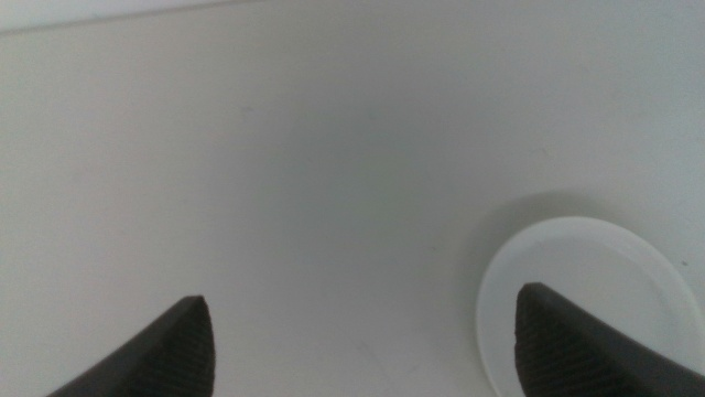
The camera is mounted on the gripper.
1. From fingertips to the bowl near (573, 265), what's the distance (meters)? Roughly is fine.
Close to 0.37 meters.
